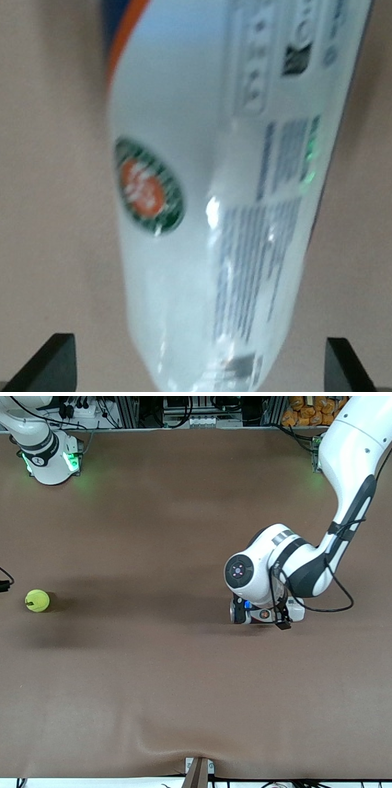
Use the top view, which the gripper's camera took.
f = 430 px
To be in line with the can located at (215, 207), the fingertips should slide 0.7 centimetres to the right.
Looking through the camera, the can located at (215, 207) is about 11.4 centimetres away.
